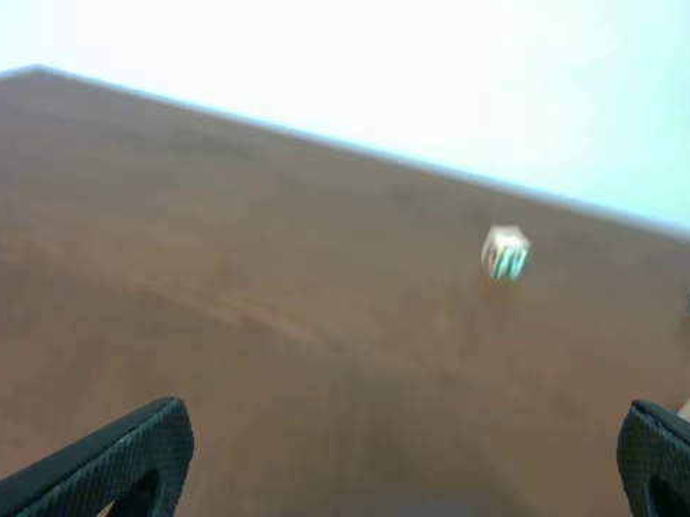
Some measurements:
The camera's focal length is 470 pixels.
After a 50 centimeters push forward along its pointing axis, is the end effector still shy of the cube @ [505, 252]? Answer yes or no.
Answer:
no
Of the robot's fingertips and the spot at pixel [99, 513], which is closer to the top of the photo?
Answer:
the robot's fingertips
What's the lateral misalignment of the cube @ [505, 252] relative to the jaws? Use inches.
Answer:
3.6 right
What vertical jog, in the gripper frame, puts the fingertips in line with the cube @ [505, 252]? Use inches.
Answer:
4.2 down
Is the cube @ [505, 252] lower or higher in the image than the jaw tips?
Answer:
higher
